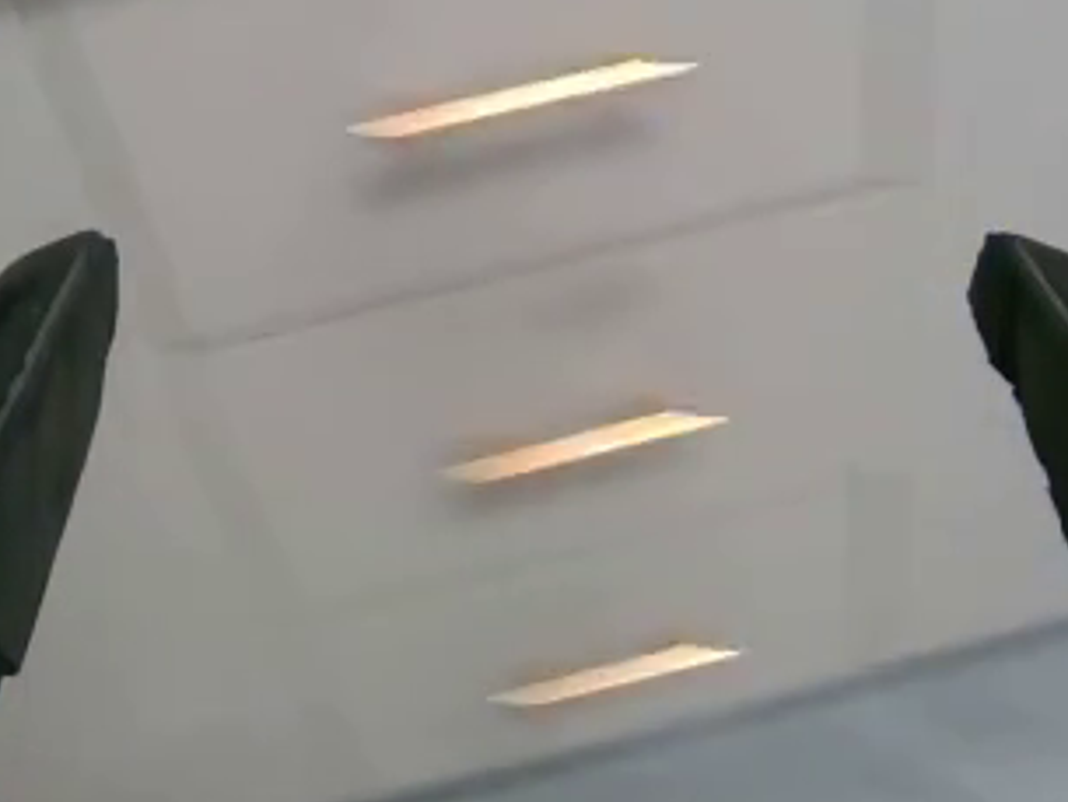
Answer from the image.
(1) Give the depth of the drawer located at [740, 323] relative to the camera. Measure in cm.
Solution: 67.1 cm.
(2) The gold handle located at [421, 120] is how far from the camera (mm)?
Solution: 549 mm.
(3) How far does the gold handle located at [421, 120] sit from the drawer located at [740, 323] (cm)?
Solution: 24.1 cm.
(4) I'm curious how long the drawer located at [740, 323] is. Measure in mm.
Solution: 409 mm.
